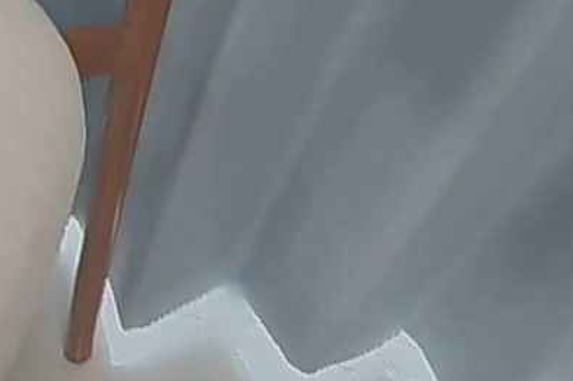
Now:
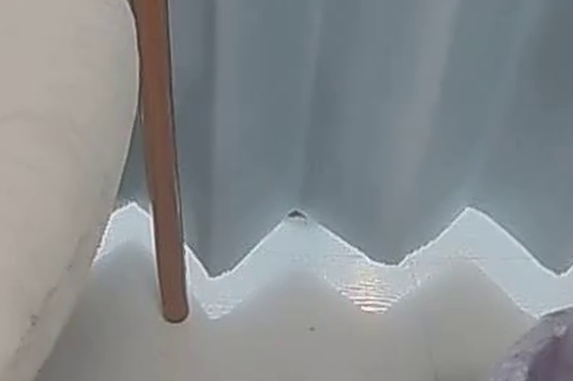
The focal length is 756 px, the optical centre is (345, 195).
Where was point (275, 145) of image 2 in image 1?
[226, 228]
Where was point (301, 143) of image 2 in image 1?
[254, 232]
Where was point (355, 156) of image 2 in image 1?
[304, 263]
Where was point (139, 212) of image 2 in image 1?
[70, 247]
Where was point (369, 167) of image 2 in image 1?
[313, 280]
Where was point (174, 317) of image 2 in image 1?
[75, 357]
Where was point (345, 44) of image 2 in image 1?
[331, 155]
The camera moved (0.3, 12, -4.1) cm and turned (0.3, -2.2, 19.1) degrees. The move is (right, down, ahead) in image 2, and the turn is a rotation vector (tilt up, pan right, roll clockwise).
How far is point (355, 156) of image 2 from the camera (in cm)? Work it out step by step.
Match in image 1: (304, 263)
Lens distortion: small
Without the rotation = (304, 263) rotated by (-0.3, 2.2, -19.1) degrees = (358, 272)
Parallax in y = 272 - 156 = 116 px
Pixels from centre = 272 - 195 = 77 px
Depth = (focal length × move down - pixels from centre × move ahead) / parallax = (756 × 12 - 77 × (-4.1)) / 116 = (9072 - (-315.7)) / 116 = 9387.7 / 116 = 80.9 cm
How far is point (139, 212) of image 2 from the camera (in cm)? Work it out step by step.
Match in image 1: (70, 247)
Lens distortion: too large to triangulate
Depth ≈ 85.1 cm
